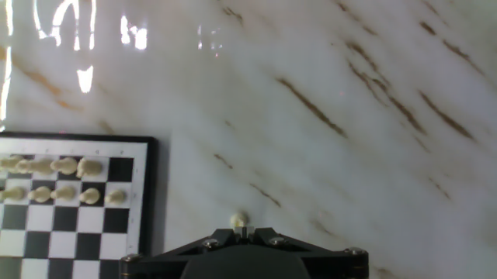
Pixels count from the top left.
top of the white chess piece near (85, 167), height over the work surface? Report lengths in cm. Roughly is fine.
4
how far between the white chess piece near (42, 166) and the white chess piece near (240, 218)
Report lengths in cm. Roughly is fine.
18
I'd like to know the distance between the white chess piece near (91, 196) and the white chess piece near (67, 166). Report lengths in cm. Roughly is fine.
3
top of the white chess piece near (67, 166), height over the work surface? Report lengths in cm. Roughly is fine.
3
